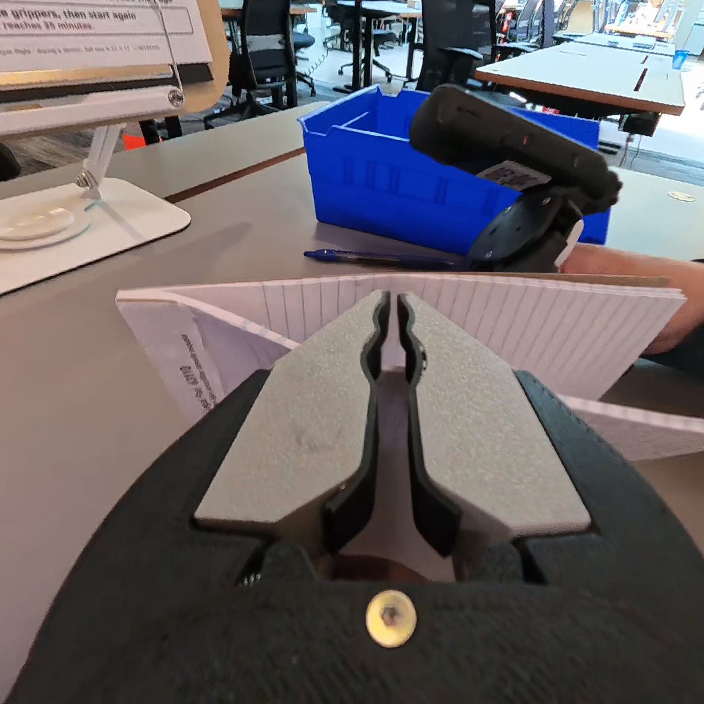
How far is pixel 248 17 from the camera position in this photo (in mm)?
2432

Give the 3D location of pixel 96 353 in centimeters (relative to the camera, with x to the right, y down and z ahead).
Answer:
(-16.6, -0.1, 29.6)

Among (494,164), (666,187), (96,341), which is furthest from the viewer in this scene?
(666,187)

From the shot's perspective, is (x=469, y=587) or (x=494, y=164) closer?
(x=469, y=587)

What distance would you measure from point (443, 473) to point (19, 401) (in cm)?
28.5

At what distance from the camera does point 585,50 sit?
233.0 cm

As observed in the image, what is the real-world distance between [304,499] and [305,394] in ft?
0.084

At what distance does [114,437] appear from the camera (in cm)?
24.8

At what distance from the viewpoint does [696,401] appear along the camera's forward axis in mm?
265

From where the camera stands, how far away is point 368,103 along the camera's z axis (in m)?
0.498

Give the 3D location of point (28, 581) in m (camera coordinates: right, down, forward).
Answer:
(-0.133, 0.095, 0.196)

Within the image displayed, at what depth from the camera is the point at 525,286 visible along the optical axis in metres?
0.156

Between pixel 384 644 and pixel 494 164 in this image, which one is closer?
pixel 384 644

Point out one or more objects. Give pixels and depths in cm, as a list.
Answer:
- cardboard-backed lined notepad (515, 319): 16.1 cm

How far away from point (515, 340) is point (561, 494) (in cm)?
11.0

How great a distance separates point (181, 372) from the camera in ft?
0.523

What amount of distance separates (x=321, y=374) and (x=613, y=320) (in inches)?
5.20

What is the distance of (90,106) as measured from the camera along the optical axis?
29.3 centimetres
